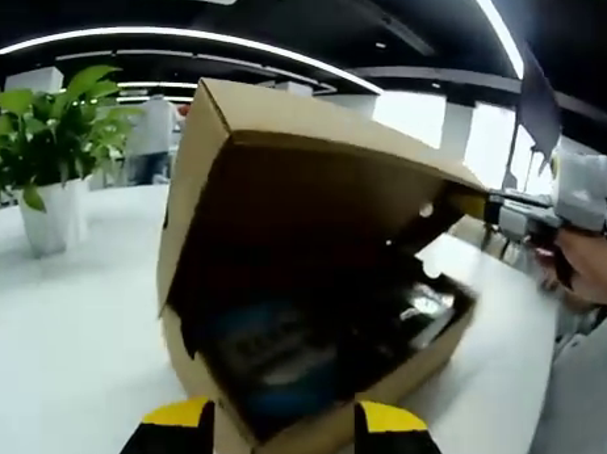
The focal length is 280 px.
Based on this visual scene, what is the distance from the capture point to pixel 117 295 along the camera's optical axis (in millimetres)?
288

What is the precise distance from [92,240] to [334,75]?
5767 mm

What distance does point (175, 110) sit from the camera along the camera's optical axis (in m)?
2.406

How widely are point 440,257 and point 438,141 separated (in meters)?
4.476

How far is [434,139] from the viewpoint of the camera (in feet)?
14.388

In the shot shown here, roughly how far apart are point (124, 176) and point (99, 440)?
3116 mm

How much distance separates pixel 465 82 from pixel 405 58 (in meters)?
0.986

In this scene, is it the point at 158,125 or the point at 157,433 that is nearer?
the point at 157,433

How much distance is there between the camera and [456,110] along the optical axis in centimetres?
397.9

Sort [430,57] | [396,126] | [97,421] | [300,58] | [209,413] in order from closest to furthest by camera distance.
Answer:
[209,413], [97,421], [430,57], [300,58], [396,126]

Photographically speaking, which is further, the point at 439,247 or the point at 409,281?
the point at 439,247

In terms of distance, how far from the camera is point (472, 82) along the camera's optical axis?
3.193 m

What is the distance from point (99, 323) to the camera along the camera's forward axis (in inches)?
9.18

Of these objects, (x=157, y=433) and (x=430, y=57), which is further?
(x=430, y=57)

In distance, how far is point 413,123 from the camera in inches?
183.01

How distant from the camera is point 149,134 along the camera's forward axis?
225.6 centimetres

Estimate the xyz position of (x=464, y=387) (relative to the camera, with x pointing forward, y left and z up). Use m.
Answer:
(0.238, -0.189, -0.172)

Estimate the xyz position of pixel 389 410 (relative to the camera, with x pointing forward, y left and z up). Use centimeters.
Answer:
(8.7, -3.5, -6.9)

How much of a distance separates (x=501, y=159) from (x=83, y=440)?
16.174ft

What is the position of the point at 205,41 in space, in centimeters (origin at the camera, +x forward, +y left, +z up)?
(380.2, 156.4, 330.3)

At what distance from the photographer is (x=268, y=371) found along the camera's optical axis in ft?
0.621

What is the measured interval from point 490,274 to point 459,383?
20.86 inches

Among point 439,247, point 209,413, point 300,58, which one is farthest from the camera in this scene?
point 300,58
